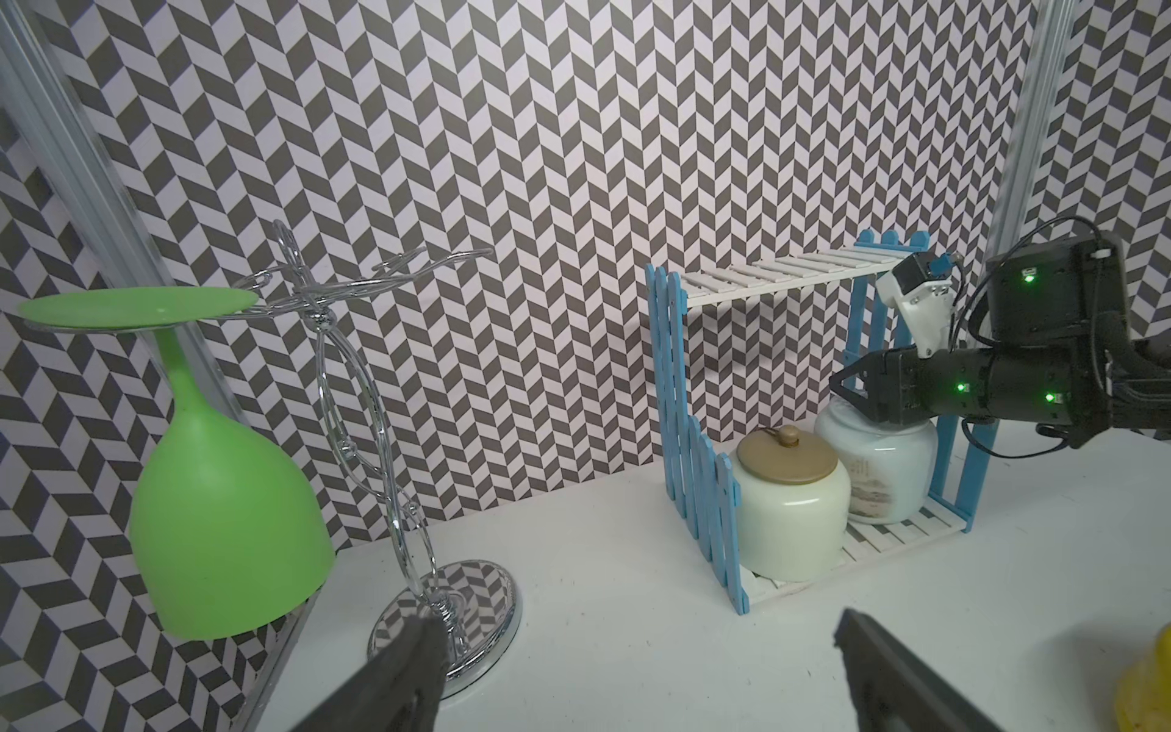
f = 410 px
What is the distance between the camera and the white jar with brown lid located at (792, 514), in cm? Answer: 38.2 centimetres.
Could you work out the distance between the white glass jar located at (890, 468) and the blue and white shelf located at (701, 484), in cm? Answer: 19.1 centimetres.
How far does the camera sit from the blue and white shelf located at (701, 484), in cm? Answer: 42.8 centimetres.
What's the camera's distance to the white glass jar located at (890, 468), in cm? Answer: 41.9 centimetres.
